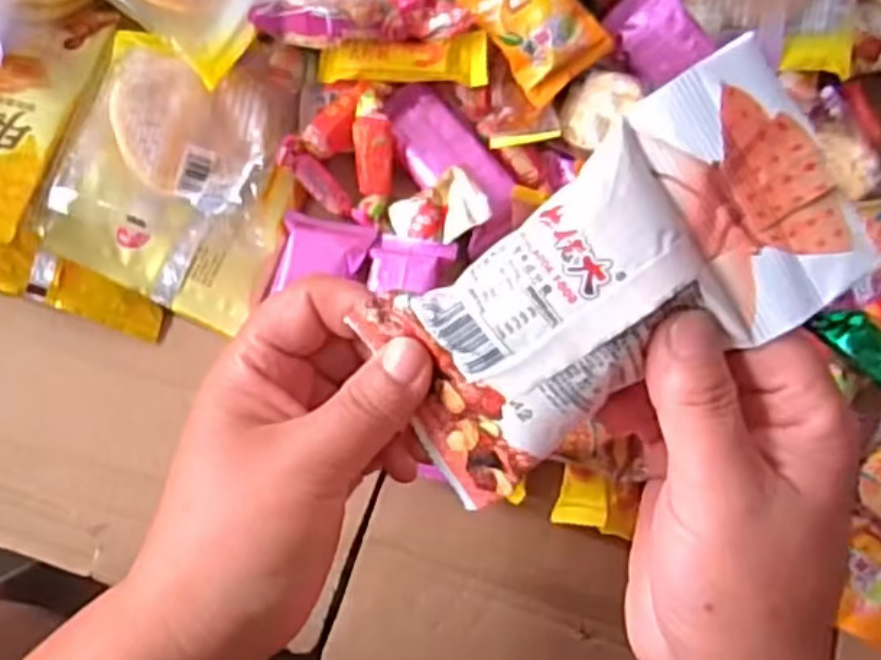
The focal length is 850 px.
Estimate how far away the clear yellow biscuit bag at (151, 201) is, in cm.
41.2
